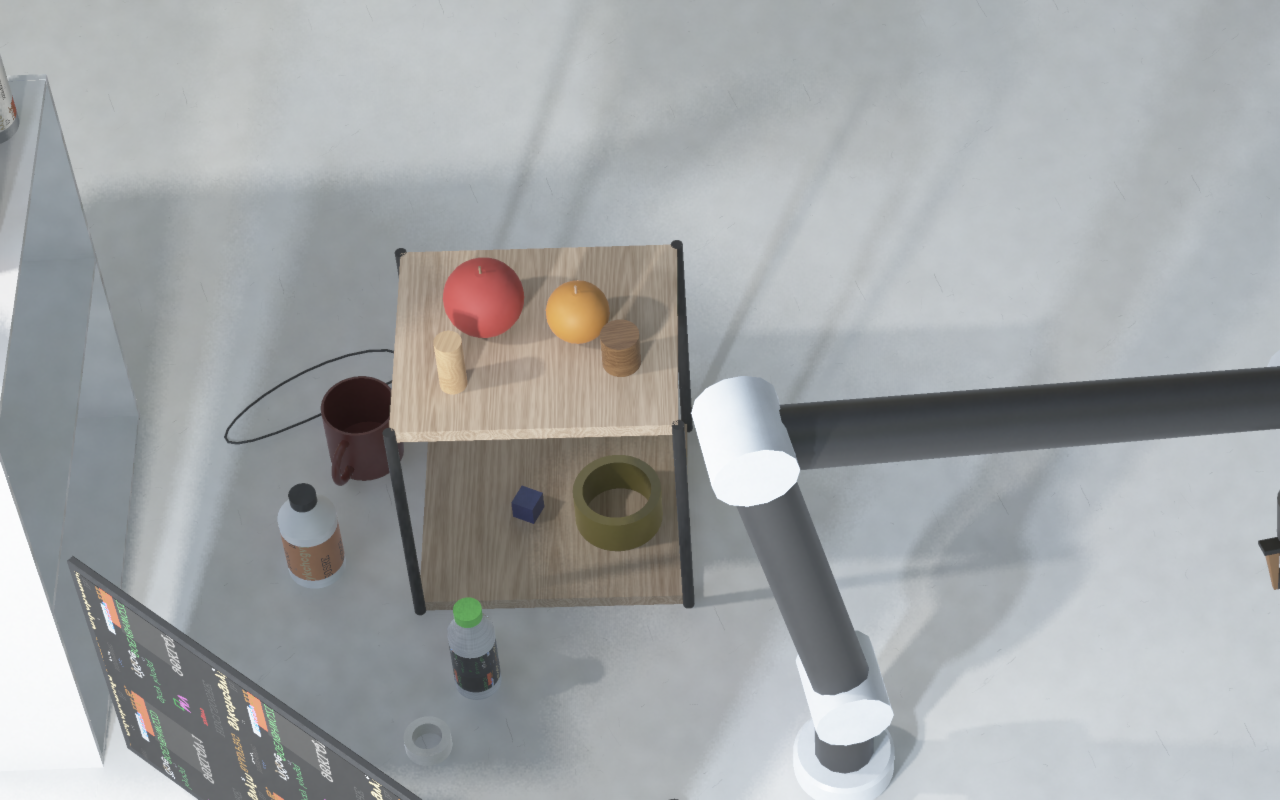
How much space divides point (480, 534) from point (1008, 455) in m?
0.600

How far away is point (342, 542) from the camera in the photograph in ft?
11.431

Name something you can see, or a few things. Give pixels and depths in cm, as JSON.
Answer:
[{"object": "block", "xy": [527, 504], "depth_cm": 349.3}]

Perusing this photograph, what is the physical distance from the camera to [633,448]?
3.568 meters

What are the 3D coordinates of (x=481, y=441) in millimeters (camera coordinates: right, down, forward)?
(-180, 47, 3584)

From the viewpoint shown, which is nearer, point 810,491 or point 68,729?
point 68,729

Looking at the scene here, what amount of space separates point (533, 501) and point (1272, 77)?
3.642 ft

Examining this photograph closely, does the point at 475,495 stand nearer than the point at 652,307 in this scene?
No

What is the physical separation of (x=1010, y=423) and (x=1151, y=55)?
1.149 metres

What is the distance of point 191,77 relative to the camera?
398.9 cm

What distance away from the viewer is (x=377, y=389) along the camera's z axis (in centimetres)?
357.2

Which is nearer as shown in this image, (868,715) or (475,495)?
(868,715)

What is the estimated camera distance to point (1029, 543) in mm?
3480

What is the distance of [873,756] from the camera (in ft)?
10.756

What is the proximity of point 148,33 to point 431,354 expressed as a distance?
96.7 centimetres

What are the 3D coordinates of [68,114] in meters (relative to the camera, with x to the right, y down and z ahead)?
(-0.716, -0.357, 3.959)

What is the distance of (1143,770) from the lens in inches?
129.66

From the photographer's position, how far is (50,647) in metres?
3.178
